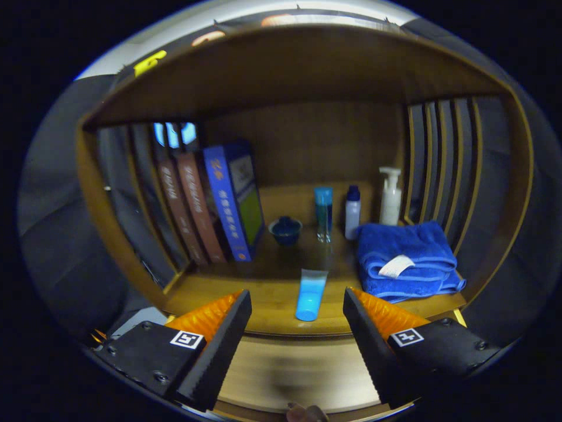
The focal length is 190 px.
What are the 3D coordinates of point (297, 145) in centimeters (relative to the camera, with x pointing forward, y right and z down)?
(43.2, 3.7, -18.0)

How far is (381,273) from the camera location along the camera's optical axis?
0.233m

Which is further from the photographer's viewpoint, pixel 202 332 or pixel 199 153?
pixel 199 153

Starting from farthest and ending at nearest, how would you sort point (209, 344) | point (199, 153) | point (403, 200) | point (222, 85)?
1. point (403, 200)
2. point (199, 153)
3. point (222, 85)
4. point (209, 344)

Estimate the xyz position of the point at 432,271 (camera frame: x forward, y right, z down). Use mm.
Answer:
(211, 228, 103)

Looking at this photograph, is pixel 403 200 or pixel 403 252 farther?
pixel 403 200

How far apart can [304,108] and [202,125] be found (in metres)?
0.271

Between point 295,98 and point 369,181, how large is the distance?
292 mm

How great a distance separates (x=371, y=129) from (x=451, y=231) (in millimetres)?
320

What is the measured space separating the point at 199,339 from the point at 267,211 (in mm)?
455

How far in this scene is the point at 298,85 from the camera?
0.273m

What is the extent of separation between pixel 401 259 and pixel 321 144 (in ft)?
1.096

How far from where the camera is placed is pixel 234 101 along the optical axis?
1.098 ft

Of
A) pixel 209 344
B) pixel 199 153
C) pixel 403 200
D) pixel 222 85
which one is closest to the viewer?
pixel 209 344

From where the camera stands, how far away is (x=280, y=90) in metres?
0.299

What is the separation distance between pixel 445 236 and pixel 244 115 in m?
0.528

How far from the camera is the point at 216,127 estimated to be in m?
0.437

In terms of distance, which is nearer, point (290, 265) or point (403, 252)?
point (403, 252)

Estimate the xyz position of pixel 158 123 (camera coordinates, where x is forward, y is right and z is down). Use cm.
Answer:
(32.2, -27.8, -22.4)

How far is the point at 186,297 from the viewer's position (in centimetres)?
30.5

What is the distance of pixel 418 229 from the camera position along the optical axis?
0.297 m

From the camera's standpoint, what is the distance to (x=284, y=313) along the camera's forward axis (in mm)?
253

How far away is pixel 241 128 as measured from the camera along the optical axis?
43.1cm
